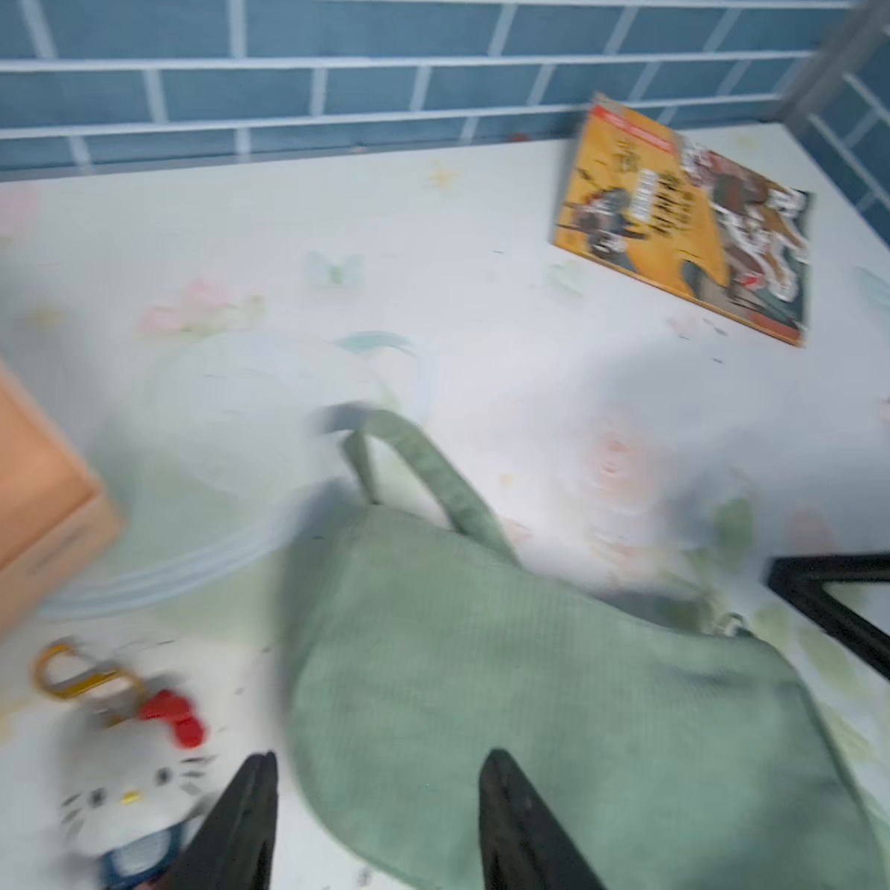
> Along the direction of approach, how far does the strap at pixel (460, 498) lie ahead of the tips?
[A] 34.2 centimetres
[B] 55.7 centimetres
[C] 90.8 centimetres
[D] 21.0 centimetres
[D]
> Would the bag at pixel (662, 733) remain out ahead of the end effector after it moves 10 centimetres forward?
[A] Yes
[B] No
[B]
> What lateral correction lines the TCP up with the bag at pixel (662, 733)?
[A] 12.6 centimetres to the right
[B] 12.6 centimetres to the left
[A]
> Tell me which way, left or right, the TCP should go for the strap at pixel (460, 498).
[A] left
[B] right
[B]
